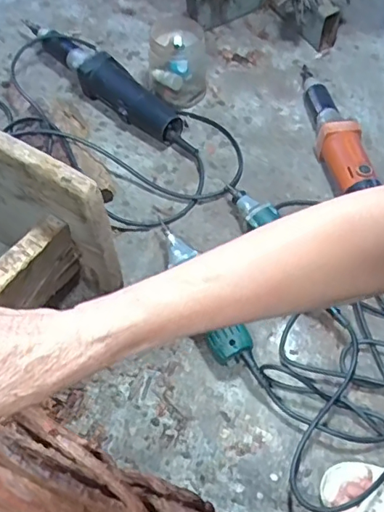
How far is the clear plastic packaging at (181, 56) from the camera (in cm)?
90.1
